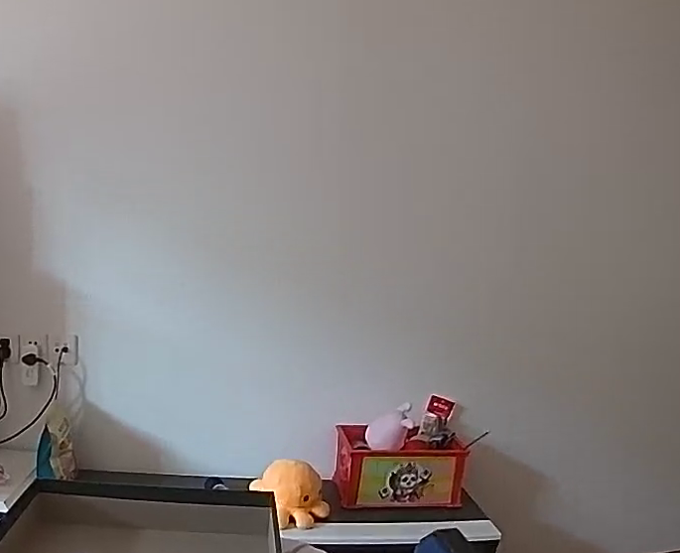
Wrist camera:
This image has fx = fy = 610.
When pixel <247, 526> and pixel <432, 488> are compared by distance to the camera, the closer is pixel <247, 526>.
Along the camera's viewing axis, pixel <165, 256> is 1.6 m out.
The depth of pixel <504, 260> is 1.8 m.
